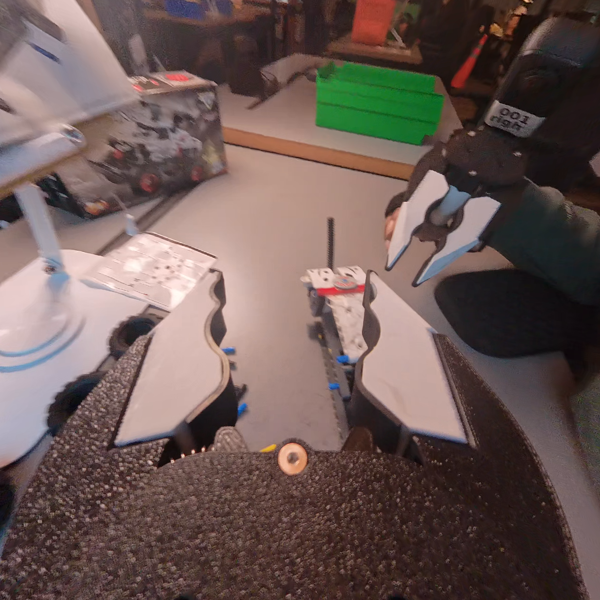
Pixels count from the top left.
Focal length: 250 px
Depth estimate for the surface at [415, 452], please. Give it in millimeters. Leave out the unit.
61
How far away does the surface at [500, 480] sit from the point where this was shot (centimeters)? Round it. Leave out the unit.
5
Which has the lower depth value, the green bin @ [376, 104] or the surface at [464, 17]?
green bin @ [376, 104]
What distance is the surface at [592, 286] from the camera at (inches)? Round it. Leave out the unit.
12
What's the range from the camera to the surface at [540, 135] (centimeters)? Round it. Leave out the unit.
81
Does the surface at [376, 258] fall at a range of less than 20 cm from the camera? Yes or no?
no
